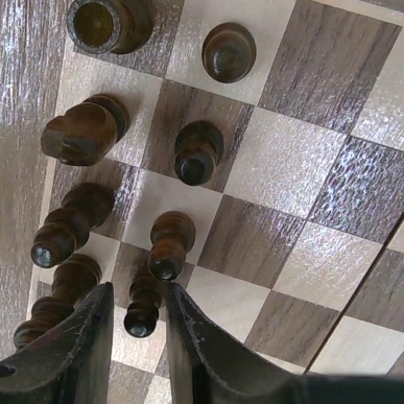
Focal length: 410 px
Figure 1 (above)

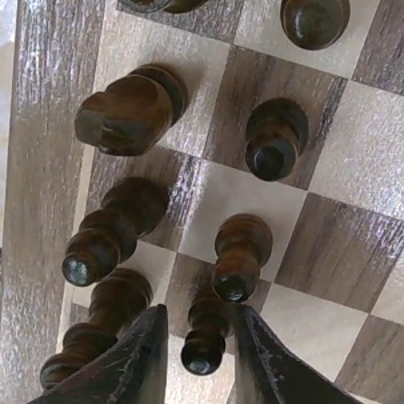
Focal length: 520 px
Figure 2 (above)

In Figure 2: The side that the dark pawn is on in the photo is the left.
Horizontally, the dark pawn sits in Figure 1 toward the left.
